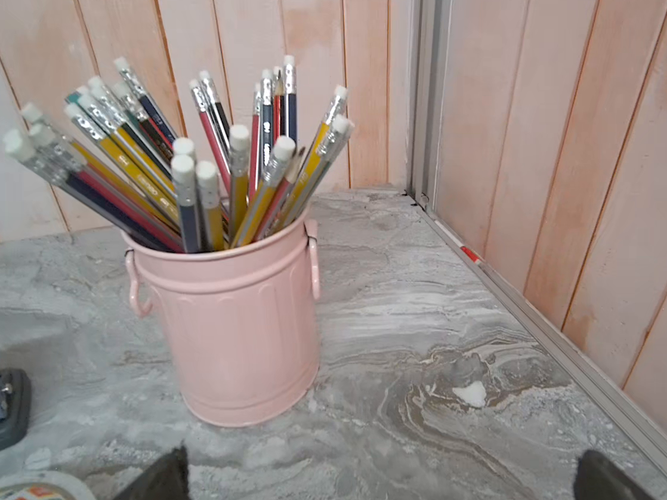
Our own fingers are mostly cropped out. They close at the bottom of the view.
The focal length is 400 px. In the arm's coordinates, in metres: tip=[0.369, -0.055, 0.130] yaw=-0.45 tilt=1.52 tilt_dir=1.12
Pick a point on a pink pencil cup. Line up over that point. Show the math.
Pink pencil cup: pixel (235, 342)
Where the gripper would land: below the image
Offset right in the image ~ -0.078 m
Offset up in the image ~ 0.097 m
Image right, in the arm's axes = (cos(yaw), sin(yaw)) = (cos(-0.45), sin(-0.45)) = (0.900, -0.435)
Image up, in the arm's axes = (-sin(yaw), cos(yaw)) = (0.435, 0.900)
Move = offset right * image right + offset up * image up = -0.078 * (0.900, -0.435) + 0.097 * (0.435, 0.900) = (-0.028, 0.121) m
Target = tip + move = (0.369, -0.055) + (-0.028, 0.121) = (0.341, 0.066) m
Distance to move = sqrt((-0.028)**2 + 0.121**2) = 0.124 m
Lined up already (within 0.02 m)? 0.124 >= 0.02, so no
